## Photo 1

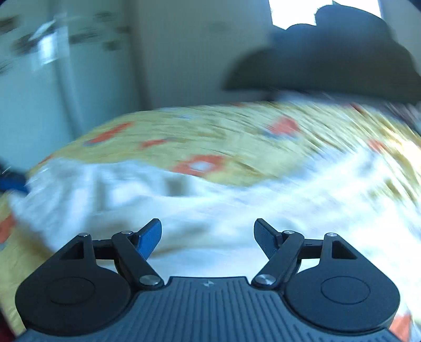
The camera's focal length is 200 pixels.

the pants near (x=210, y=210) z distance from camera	0.225 m.
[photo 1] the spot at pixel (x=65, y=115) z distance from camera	0.923 m.
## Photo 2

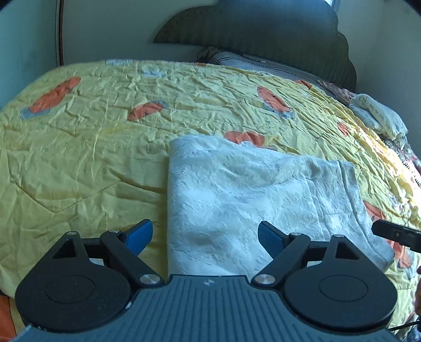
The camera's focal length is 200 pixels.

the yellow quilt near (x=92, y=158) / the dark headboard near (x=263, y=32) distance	1.532 m.
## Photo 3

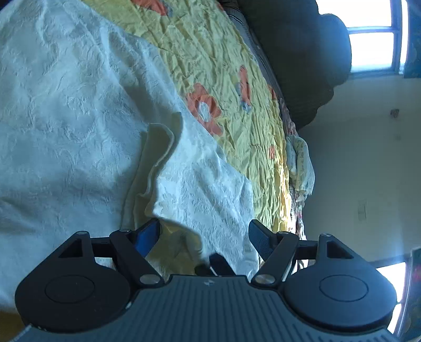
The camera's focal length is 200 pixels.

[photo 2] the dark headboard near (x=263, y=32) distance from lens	1.152 m.
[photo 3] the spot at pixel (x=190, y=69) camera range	0.276 m.
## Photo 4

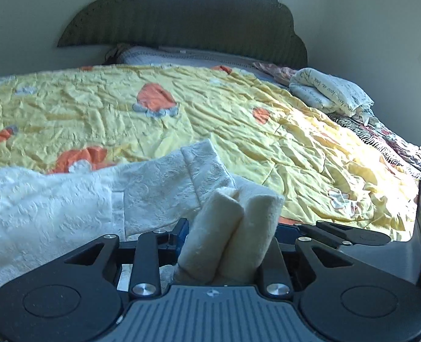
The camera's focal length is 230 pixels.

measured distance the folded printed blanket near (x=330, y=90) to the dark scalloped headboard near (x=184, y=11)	1.037 m.
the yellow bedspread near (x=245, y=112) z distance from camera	0.542 m.
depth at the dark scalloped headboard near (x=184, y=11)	1.210 m.
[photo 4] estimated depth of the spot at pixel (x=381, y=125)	1.054 m.
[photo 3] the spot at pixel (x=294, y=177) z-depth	1.105 m.
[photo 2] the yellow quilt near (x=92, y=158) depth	0.236 m.
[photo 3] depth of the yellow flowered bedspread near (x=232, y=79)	0.420 m.
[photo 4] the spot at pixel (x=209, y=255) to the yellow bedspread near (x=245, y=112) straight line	0.507 m.
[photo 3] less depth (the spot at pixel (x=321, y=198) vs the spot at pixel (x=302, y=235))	The spot at pixel (x=302, y=235).
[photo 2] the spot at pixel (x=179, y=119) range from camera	0.342 m.
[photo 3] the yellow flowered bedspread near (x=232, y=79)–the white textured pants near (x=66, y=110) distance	0.396 m.
